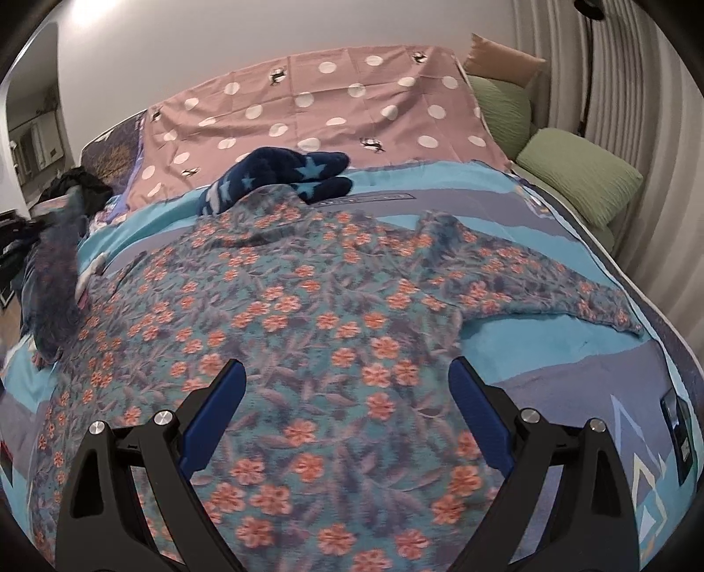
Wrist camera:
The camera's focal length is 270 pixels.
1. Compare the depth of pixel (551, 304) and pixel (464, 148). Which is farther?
pixel (464, 148)
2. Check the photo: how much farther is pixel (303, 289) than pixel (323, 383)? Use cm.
7.6
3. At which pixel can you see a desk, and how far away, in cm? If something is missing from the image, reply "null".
null
